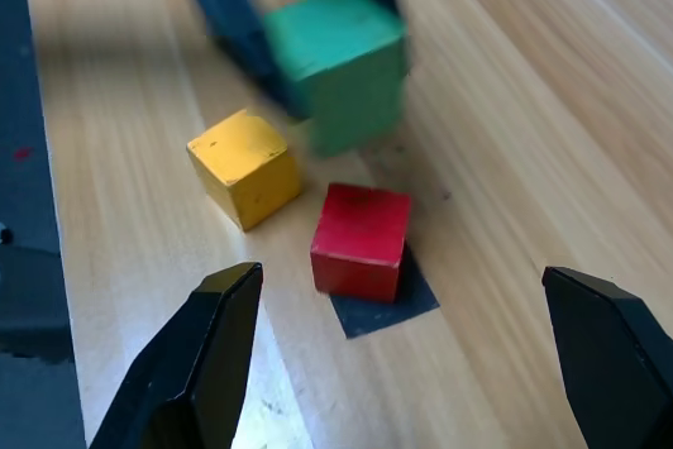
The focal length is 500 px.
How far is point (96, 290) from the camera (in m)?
0.25
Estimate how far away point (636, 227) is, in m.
0.27
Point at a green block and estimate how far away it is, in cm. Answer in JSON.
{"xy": [338, 46], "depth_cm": 17.6}
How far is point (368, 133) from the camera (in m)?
0.20
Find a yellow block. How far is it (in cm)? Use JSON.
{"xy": [243, 162], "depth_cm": 24.1}
